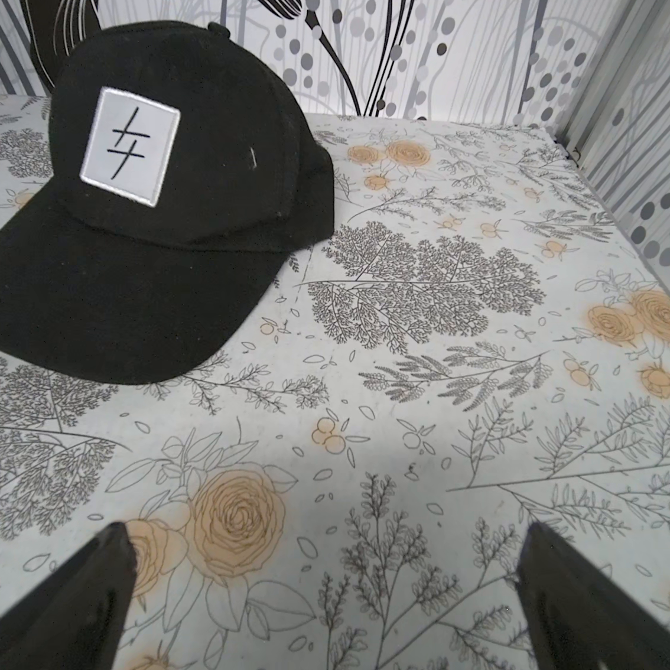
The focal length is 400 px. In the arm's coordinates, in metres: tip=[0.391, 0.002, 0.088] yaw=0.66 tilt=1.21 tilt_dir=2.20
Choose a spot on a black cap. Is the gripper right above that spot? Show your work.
Black cap: at (117, 281)
Going straight down, the gripper lands at: (312, 606)
Error right in the image ≈ -0.110 m
Error up in the image ≈ 0.128 m
Image right, in the arm's axes = (cos(yaw), sin(yaw)) = (cos(0.66), sin(0.66)) = (0.790, 0.613)
Image up, in the arm's axes = (-sin(yaw), cos(yaw)) = (-0.613, 0.790)
Move = error right × image right + error up × image up = -0.110 × (0.790, 0.613) + 0.128 × (-0.613, 0.790) = (-0.165, 0.034) m
New position = tip + move = (0.391, 0.002) + (-0.165, 0.034) = (0.226, 0.036) m
Length of the move = √((-0.165)² + 0.034²) = 0.168 m
Lined up (within 0.02 m)? 0.168 ≥ 0.02, so no
